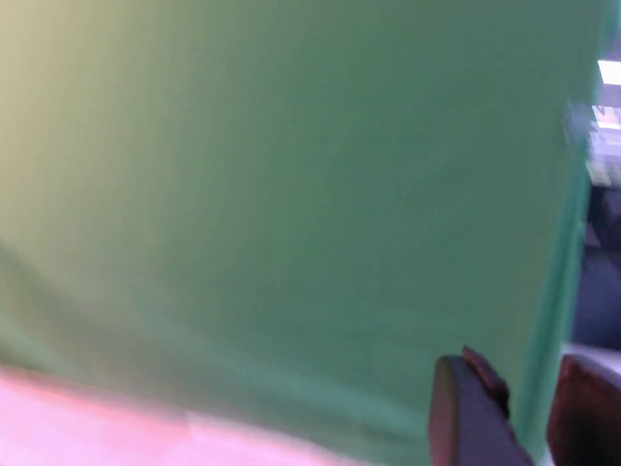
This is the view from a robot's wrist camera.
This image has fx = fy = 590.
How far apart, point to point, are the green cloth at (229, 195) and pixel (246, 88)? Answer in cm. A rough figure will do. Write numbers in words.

Fourteen centimetres.

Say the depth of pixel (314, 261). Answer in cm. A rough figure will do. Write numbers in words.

Seventy-six centimetres.

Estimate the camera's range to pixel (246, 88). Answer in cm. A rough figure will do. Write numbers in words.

Seventy-seven centimetres.

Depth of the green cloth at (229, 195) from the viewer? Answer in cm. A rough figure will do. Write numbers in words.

Seventy-nine centimetres.

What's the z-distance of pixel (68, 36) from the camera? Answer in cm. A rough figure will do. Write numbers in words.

Eighty-six centimetres.

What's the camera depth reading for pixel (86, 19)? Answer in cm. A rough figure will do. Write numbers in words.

Eighty-five centimetres.

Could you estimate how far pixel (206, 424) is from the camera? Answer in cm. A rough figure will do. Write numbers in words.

Eighty-one centimetres.

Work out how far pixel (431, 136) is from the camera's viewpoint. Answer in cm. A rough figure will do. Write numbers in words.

Seventy-one centimetres.

